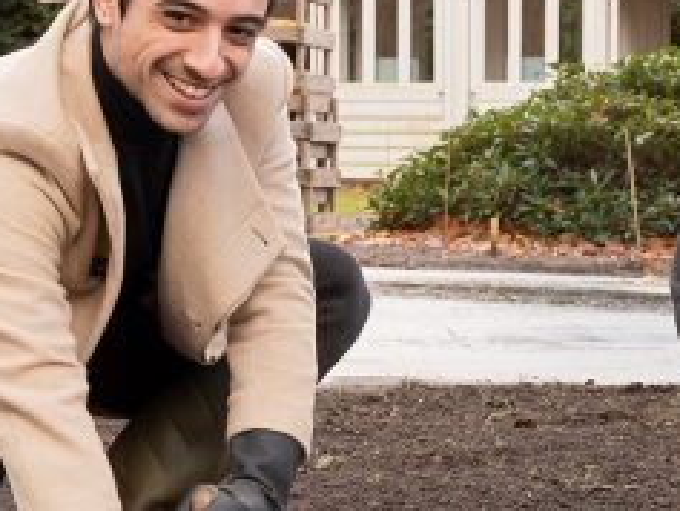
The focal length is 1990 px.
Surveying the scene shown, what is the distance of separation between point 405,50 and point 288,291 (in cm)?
1989

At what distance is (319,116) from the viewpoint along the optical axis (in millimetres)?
17977

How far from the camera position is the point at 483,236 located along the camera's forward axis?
49.8 ft

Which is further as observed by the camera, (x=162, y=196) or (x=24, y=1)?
(x=24, y=1)

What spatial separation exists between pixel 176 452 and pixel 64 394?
2.63 feet

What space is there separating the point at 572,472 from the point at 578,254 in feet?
28.3

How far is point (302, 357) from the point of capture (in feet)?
12.4

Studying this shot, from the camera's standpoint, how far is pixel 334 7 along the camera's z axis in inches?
888

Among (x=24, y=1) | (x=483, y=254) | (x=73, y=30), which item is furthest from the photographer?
(x=24, y=1)

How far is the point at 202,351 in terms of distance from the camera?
3827mm

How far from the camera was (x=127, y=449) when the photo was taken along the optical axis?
428 cm

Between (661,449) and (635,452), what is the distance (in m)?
0.10

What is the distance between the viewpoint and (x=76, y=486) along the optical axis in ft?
11.1

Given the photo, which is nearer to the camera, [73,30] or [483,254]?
[73,30]

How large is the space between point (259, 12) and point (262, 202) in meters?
0.41

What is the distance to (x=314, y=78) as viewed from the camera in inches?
682

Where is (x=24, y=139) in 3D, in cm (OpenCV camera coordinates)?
(-53, -20, 346)

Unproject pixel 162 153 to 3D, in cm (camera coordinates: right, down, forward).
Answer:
(-32, -19, 368)

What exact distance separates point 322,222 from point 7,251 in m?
14.0

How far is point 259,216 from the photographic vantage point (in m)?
3.76

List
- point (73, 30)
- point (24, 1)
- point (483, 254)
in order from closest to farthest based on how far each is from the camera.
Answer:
point (73, 30)
point (483, 254)
point (24, 1)

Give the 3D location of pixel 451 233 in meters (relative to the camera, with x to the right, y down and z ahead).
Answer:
(0.86, -0.16, 15.32)
